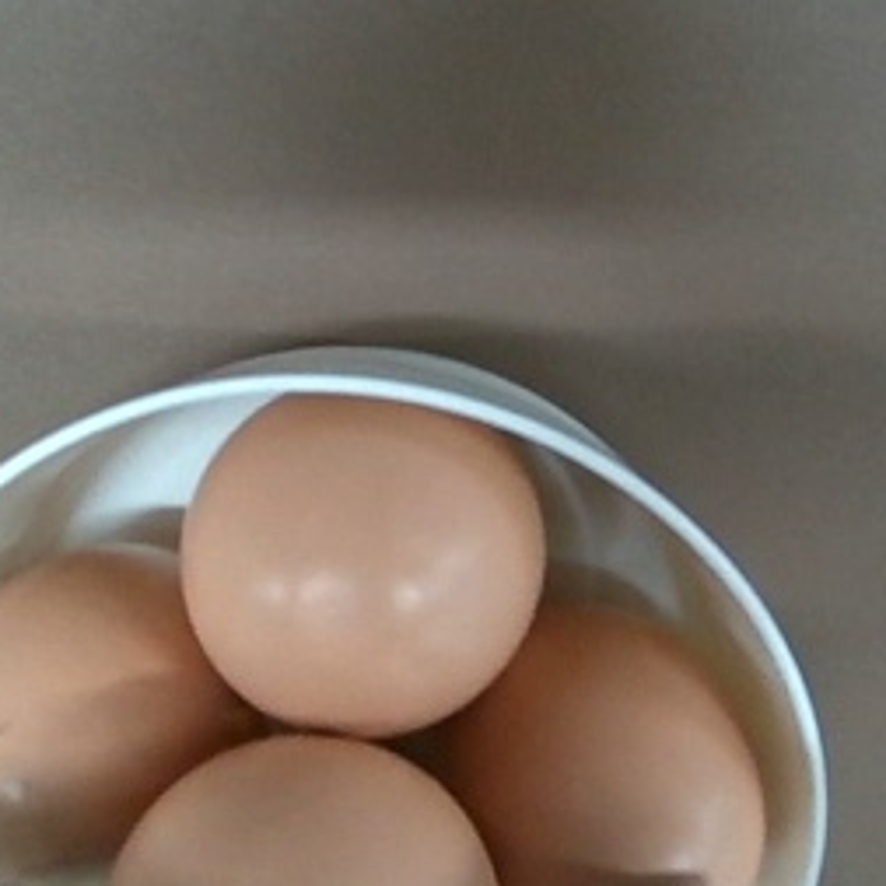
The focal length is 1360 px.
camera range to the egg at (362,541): 14.5 centimeters.
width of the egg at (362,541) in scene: 4.1 centimeters.
